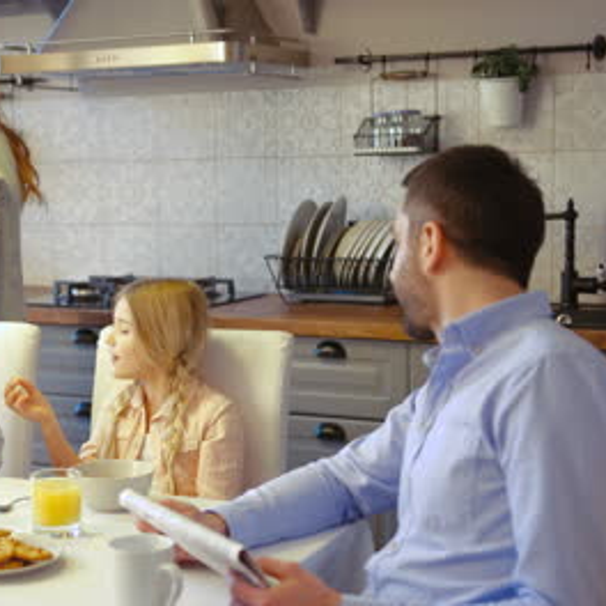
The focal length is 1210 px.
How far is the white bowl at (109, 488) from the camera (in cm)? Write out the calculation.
Edges: (78, 471), (153, 471)
Physical size ≈ 10.5 cm
Size in the image = 153 - 78 = 75 px
Depth = focal length * physical size / size in the image = 1210 * 10.5 / 75 = 169.4 cm
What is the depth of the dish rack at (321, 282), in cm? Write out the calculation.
Edges: (270, 277), (388, 282)
Physical size ≈ 32.4 cm
Size in the image = sqrt((388 - 270)^2 + (282 - 277)^2) = 118 px
Depth = focal length * physical size / size in the image = 1210 * 32.4 / 118 = 332.2 cm
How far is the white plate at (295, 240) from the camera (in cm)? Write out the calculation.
Edges: (310, 199), (285, 284)
Physical size ≈ 24.9 cm
Size in the image = sqrt((310 - 285)^2 + (284 - 199)^2) = 89 px
Depth = focal length * physical size / size in the image = 1210 * 24.9 / 89 = 338.5 cm
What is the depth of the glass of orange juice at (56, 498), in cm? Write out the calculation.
Edges: (57, 468), (57, 537)
Physical size ≈ 8.9 cm
Size in the image = 537 - 468 = 69 px
Depth = focal length * physical size / size in the image = 1210 * 8.9 / 69 = 156.1 cm
